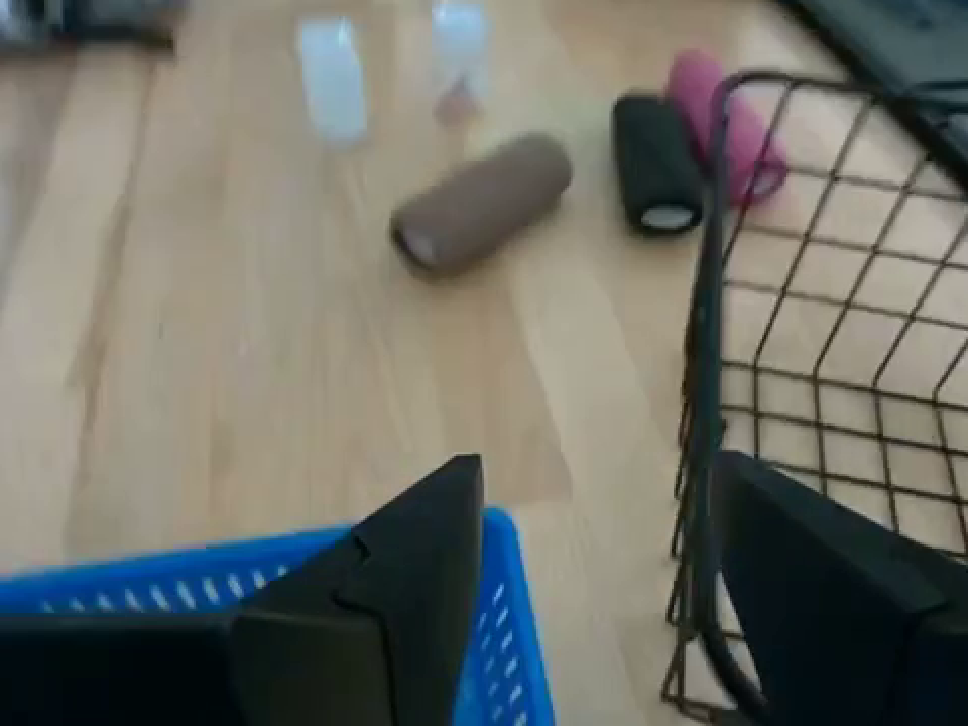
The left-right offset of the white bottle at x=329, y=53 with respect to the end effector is 12.1 centimetres left.
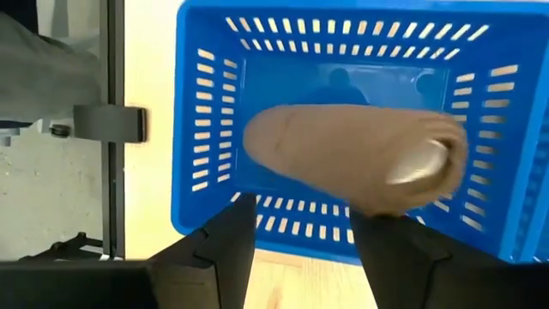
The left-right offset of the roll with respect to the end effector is 1.0 centimetres right.
